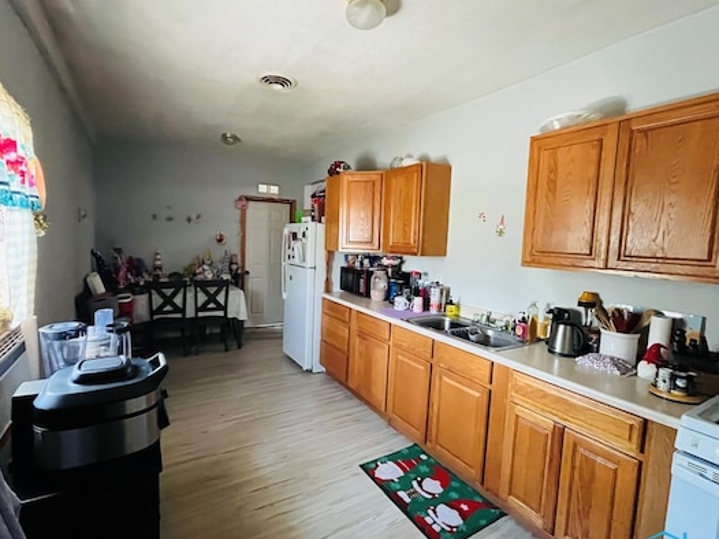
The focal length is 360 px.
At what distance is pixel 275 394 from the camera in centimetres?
326

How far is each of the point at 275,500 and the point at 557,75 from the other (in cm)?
301

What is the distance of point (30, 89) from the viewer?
1.84m

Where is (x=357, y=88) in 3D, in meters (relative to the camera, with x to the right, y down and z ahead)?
(-0.02, -1.31, 2.58)

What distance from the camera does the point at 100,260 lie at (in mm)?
3877

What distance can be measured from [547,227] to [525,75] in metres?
1.05

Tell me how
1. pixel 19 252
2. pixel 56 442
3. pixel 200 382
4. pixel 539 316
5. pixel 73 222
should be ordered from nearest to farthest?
pixel 56 442, pixel 19 252, pixel 539 316, pixel 73 222, pixel 200 382

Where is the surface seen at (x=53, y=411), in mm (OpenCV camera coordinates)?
(-913, 421, 1029)

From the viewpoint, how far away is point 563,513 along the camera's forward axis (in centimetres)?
169

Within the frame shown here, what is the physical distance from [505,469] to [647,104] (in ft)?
6.65

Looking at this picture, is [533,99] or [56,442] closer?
[56,442]

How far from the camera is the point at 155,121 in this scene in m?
3.48

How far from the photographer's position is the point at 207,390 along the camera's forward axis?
10.7 feet

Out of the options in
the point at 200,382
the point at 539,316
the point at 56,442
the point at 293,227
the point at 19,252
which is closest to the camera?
the point at 56,442

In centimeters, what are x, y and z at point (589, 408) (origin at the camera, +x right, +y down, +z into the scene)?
(99, 60, 159)

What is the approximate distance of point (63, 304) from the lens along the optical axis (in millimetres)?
2537

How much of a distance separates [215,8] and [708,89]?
2.32 meters

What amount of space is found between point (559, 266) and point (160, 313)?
4.01 metres

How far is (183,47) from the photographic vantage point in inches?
79.8

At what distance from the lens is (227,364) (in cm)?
393

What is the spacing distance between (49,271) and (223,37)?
1787 millimetres

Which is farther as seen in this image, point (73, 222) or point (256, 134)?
point (256, 134)

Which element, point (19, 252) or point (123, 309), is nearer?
point (19, 252)
